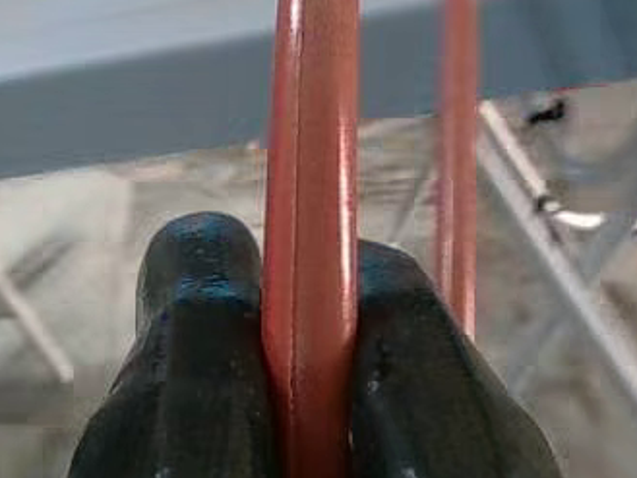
Operator: Is pixel (552, 49) more than 50cm from where the picture was taken?
Robot: No.
Operator: Relative to the camera, is pixel (212, 60) nearer than pixel (121, 411)?
Robot: No.
Operator: How far away does pixel (10, 4) sit from the point where this was shot (centimetres)?
Robot: 28.4
Operator: I'd like the distance from the camera to pixel (308, 341). Use centimetres.
Robot: 6.9
